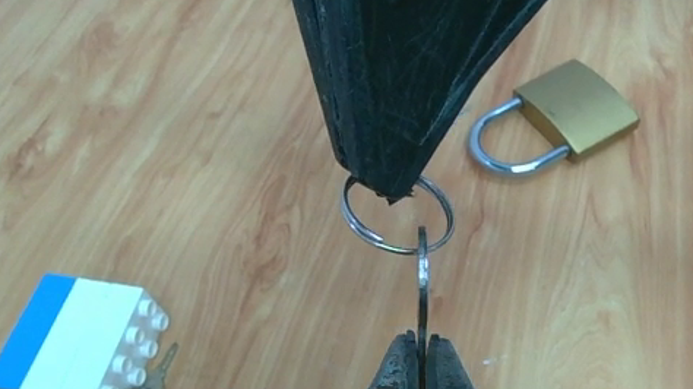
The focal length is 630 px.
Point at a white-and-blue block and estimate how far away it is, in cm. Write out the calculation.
Position in the image: (69, 369)
Endpoints: (20, 320), (145, 373)
Apparent size = √((145 − 20)² + (373 − 320)²) = 136 px
Physical size ≈ 6.7 cm
Distance from the camera = focal length × physical size / apparent size = 630 × 6.7 / 136 = 31.0 cm
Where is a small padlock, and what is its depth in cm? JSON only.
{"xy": [576, 110], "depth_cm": 39.4}
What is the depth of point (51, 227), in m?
0.387
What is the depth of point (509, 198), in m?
0.382
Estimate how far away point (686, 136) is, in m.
0.400
